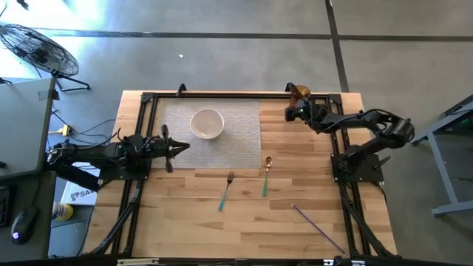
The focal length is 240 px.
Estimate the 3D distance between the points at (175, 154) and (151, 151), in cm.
9.3
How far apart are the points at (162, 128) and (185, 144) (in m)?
0.106
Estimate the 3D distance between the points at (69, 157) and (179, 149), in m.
0.391
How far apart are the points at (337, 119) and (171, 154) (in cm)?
62.2
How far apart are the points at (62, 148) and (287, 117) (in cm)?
88.2
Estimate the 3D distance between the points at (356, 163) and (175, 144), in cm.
69.8
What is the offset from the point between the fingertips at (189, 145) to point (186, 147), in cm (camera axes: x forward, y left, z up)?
-1.1, 0.9, -0.5
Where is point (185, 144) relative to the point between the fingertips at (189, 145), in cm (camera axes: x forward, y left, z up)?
-1.0, 1.5, 0.6
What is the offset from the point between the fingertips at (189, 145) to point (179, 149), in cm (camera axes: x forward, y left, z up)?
-2.3, 3.3, -1.3
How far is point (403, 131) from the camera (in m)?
0.671
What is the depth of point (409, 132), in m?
0.678
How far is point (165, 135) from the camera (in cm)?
92.3
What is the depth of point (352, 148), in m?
0.914
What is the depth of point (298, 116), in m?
1.059
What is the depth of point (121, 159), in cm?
85.4
